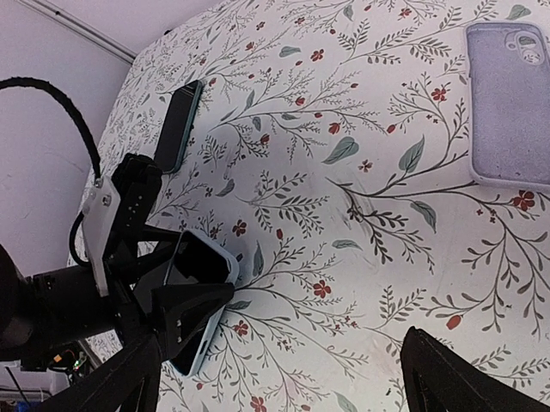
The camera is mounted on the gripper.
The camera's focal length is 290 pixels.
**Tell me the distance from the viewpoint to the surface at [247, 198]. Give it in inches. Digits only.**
11.3

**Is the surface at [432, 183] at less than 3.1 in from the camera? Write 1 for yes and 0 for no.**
0

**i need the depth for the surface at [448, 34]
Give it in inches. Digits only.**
8.0

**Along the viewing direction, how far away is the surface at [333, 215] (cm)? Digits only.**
22.8

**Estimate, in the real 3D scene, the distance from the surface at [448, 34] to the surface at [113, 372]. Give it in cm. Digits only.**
31.9

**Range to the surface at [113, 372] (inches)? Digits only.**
2.7

